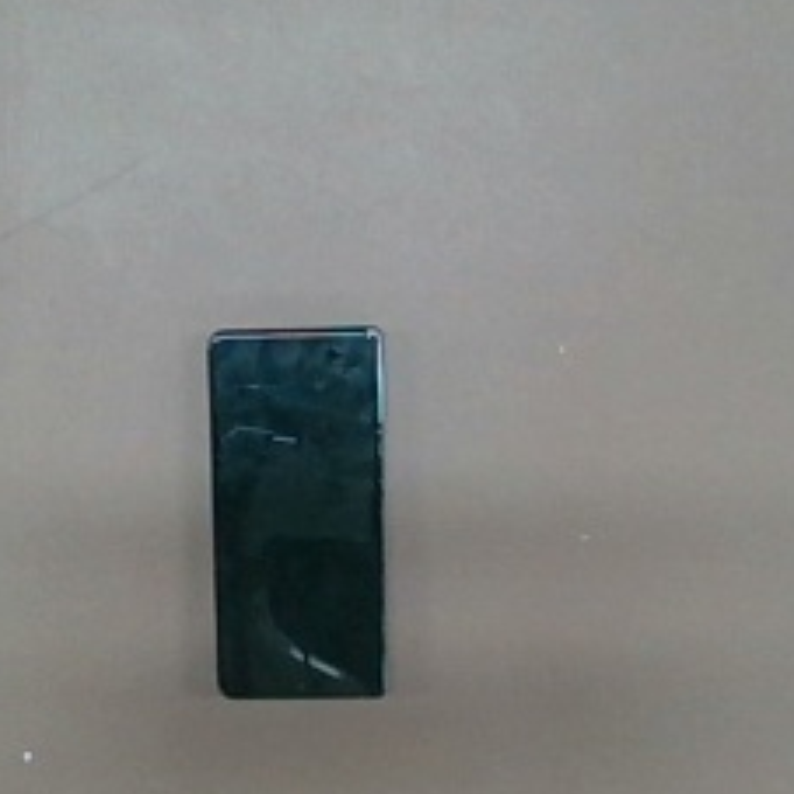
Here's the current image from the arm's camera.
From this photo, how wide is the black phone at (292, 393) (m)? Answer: 0.070
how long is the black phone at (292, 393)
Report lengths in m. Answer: 0.156
